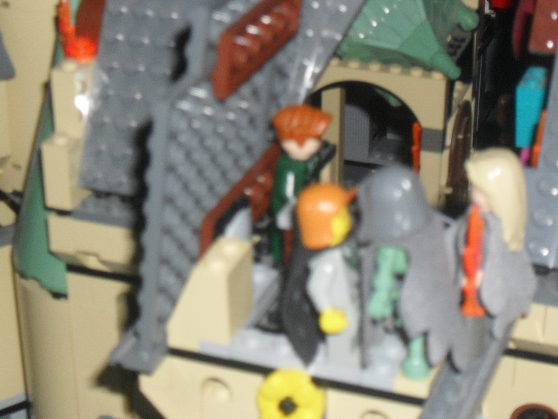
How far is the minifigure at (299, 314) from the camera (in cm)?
30.8
